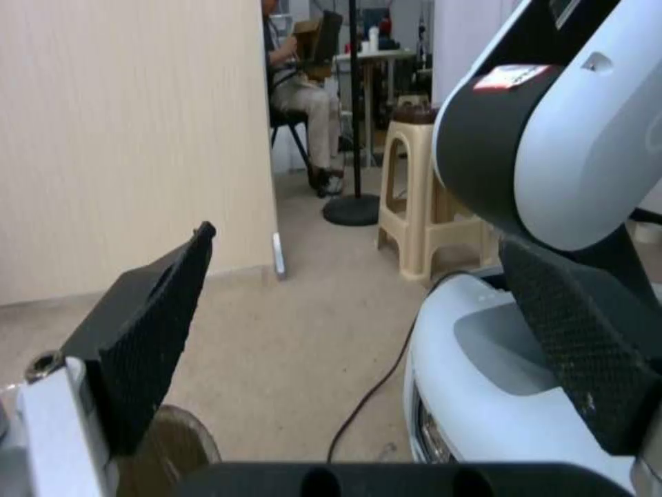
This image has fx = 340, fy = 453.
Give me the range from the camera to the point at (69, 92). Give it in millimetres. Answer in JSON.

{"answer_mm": 1108}

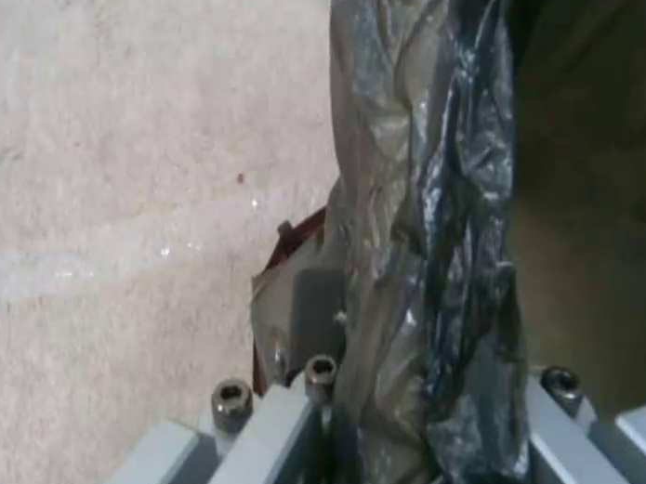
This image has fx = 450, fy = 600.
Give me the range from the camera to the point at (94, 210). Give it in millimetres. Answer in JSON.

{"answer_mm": 417}

